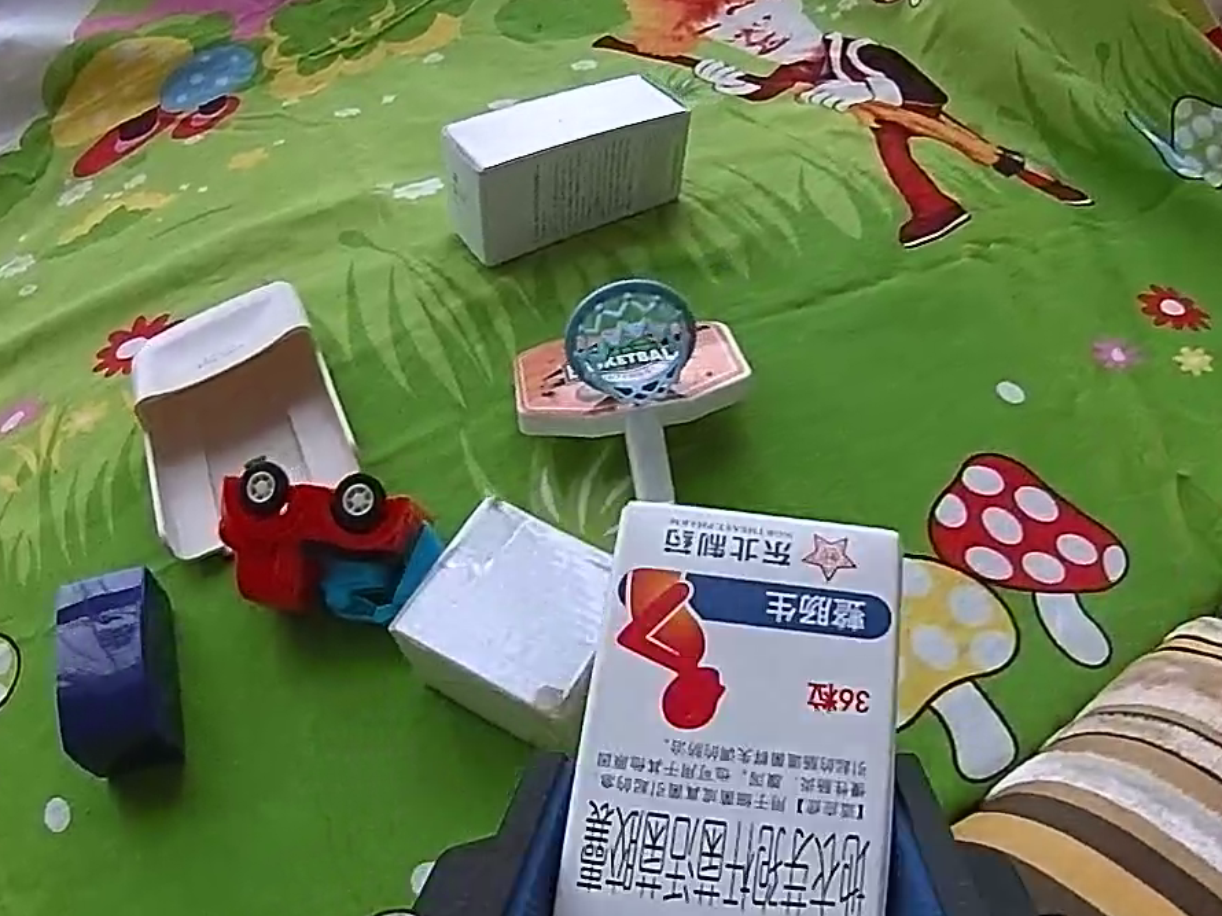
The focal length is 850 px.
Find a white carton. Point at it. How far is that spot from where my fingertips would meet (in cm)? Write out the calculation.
Where the fingertips would meet: pixel (718, 771), depth ≈ 13.1 cm
White carton: pixel (722, 863), depth ≈ 9.8 cm
Ahead = object depth − fingertip depth = 9.8 − 13.1 = -3.3 cm
Right of the fingertips ≈ 0.1 cm
Down from the fingertips ≈ 0.3 cm
Total distance = √(ahead² + right² + down²) = √((-3.3)² + 0.1² + 0.3²) = 3.3 cm
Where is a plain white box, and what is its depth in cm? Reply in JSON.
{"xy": [501, 628], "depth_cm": 17.5}
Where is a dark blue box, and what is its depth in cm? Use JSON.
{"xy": [120, 720], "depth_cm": 16.5}
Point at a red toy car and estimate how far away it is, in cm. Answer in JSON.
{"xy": [280, 528], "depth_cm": 18.5}
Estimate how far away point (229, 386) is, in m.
0.22
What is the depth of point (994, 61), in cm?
35.6
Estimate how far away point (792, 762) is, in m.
0.10
